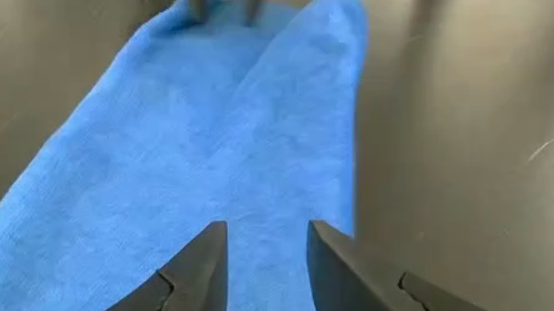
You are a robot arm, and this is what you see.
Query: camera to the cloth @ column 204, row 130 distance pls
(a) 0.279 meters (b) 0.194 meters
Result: b
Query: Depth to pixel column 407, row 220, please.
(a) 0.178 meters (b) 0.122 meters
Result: a
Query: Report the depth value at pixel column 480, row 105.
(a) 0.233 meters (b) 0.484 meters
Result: a
